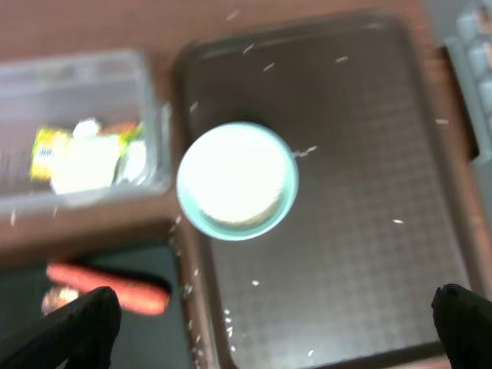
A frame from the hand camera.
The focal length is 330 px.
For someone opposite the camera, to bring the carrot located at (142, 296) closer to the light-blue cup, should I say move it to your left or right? Left
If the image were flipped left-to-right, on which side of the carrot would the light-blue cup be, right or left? Left
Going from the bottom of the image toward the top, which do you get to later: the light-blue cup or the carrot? The light-blue cup
